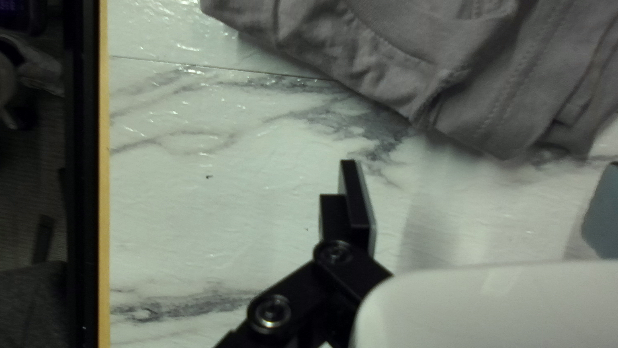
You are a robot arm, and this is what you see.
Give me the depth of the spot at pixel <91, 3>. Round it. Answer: about 24 cm
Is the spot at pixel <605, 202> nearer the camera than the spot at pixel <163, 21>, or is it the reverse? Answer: the spot at pixel <605, 202>
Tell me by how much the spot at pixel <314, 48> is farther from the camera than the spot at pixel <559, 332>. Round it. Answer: about 13 cm
